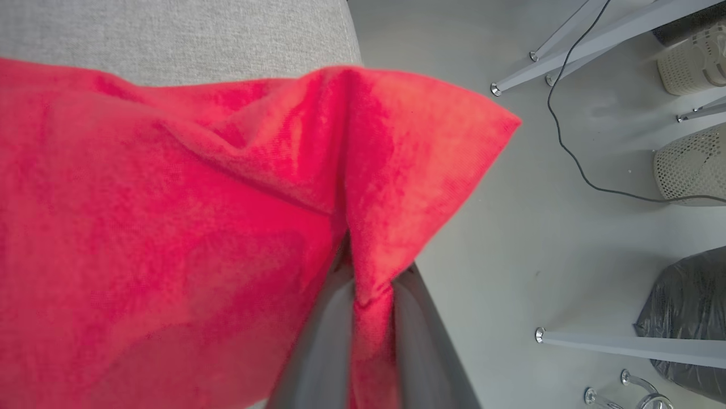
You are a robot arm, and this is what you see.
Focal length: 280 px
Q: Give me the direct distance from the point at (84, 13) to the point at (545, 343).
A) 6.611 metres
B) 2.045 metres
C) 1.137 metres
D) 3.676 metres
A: C) 1.137 metres
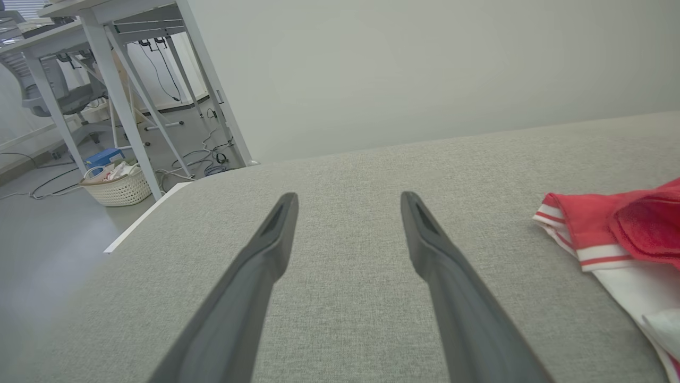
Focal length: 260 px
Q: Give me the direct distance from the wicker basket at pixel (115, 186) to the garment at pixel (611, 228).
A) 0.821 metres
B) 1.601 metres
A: B) 1.601 metres
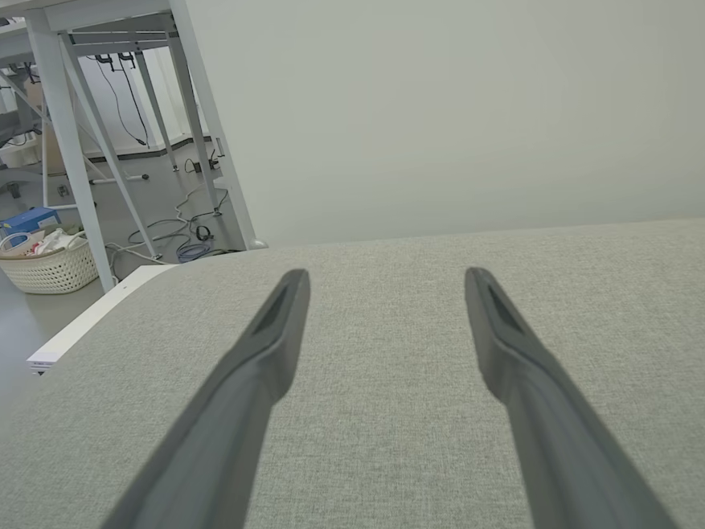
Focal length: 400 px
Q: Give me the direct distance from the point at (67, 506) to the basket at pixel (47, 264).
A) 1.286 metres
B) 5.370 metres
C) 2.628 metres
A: A) 1.286 metres
